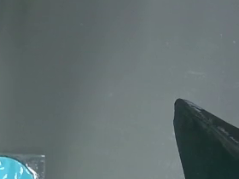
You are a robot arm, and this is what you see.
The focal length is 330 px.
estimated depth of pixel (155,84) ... 333 mm
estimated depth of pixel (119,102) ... 331 mm
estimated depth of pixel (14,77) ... 309 mm
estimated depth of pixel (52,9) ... 301 mm
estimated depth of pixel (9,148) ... 325 mm
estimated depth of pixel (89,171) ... 343 mm
